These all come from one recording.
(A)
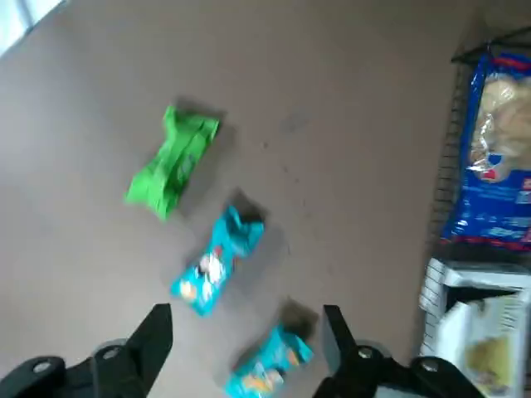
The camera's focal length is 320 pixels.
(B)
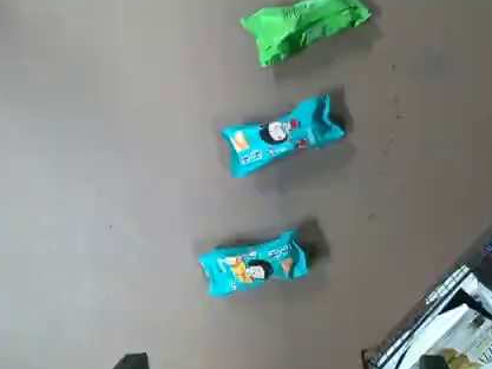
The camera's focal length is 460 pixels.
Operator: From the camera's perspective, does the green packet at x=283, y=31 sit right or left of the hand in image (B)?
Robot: left
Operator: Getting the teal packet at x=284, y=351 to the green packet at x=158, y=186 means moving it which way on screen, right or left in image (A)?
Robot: left
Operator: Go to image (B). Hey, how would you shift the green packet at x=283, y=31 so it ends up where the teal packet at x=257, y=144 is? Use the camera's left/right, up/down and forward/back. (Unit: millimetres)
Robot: left by 29; down by 116; forward by 17
